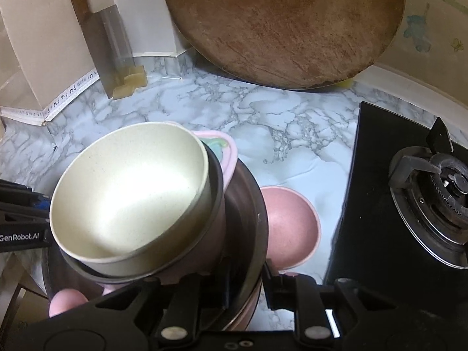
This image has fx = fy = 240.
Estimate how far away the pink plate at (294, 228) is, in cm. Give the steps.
Real size ≈ 6.4 cm
Edge pixels: (288, 188), (295, 266)
Apparent size = √((295 - 288)² + (266 - 188)²) = 78 px
Depth = focal length · real size / apparent size = 240 · 6.4 / 78 = 19.7 cm
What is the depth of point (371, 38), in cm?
25.8
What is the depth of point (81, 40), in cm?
30.3
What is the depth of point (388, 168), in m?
0.29
